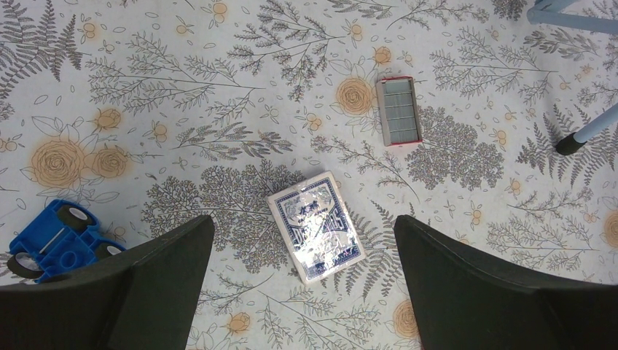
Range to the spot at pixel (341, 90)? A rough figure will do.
32 cm
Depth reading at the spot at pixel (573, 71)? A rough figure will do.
38 cm
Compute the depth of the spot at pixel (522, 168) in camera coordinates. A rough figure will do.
36 cm
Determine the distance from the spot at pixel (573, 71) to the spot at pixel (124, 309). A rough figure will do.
50 cm
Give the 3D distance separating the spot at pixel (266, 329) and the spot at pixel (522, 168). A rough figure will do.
33 cm
